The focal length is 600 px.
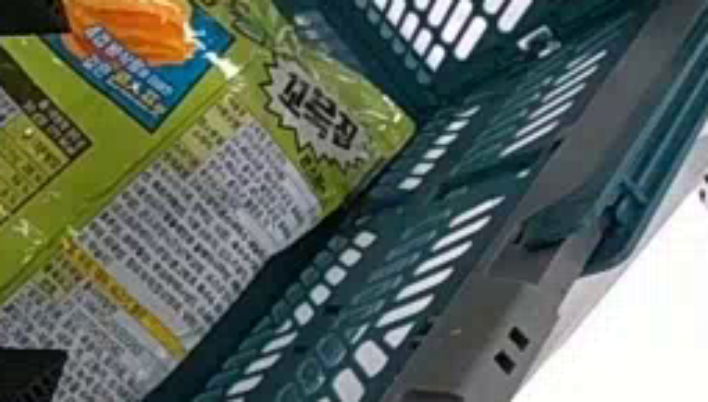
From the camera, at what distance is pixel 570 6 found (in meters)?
0.224

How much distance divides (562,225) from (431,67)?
0.152m

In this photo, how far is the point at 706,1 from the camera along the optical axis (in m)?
0.176

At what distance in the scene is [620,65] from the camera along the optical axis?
0.604 feet

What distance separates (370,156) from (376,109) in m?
0.022

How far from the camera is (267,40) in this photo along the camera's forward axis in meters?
0.239

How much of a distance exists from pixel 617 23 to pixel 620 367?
0.662 feet

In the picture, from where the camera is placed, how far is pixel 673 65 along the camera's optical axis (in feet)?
0.539

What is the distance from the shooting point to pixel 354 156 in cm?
24.8

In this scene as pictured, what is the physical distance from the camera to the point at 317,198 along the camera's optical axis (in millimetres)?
235

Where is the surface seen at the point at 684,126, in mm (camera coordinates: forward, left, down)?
(152, -78, -18)

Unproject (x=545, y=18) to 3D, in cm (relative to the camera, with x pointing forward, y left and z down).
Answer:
(23.2, -7.0, -6.9)

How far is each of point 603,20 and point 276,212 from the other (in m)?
0.135

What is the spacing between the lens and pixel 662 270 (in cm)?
36.6

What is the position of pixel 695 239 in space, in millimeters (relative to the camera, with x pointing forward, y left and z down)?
(383, -201, 23)

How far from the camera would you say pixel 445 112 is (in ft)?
0.913
